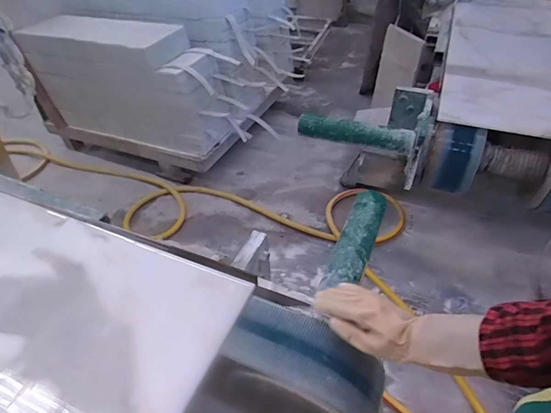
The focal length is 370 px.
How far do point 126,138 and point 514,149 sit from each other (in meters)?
1.782

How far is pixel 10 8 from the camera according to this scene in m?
1.841

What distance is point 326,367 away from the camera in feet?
1.874

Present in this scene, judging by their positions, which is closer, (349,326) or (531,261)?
(349,326)

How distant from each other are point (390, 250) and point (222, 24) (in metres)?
1.349

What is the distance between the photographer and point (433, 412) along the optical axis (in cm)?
117.3

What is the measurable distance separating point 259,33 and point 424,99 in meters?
1.183

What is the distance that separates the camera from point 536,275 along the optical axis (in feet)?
5.264

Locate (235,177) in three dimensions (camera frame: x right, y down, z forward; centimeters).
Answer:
(-22.8, -16.8, 210.8)

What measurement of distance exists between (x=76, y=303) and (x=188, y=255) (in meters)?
0.201

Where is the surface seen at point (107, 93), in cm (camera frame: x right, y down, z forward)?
(-85.7, -57.4, 186.8)

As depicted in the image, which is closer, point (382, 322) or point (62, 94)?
point (382, 322)

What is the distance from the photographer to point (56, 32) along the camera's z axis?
183.6cm

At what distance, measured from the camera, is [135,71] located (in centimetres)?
168.8

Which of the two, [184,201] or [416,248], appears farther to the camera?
[184,201]

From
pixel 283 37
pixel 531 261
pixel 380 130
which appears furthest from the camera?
pixel 283 37

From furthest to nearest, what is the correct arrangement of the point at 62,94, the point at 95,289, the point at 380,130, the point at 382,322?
the point at 62,94
the point at 380,130
the point at 95,289
the point at 382,322

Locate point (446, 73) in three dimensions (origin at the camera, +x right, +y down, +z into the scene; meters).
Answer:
(0.606, -0.471, 1.301)

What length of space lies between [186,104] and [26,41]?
36.20 inches

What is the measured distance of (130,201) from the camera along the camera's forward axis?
77.75 inches

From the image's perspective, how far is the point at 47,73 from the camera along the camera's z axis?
193.5 cm

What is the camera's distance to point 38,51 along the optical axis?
1.869 meters

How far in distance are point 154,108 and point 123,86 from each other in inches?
7.66
